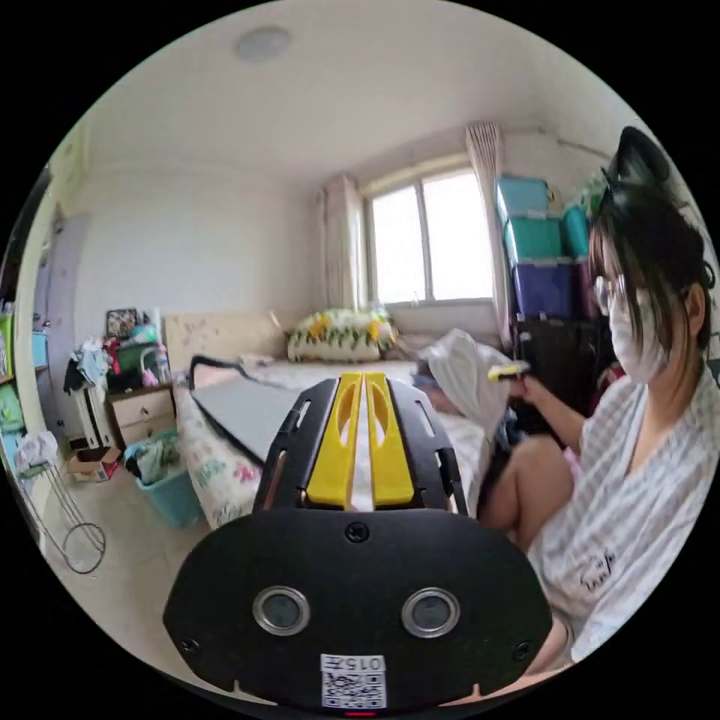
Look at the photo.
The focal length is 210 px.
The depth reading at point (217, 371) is 1.52 m.
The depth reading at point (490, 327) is 1.76 m.
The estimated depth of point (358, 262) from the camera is 2.50 m.
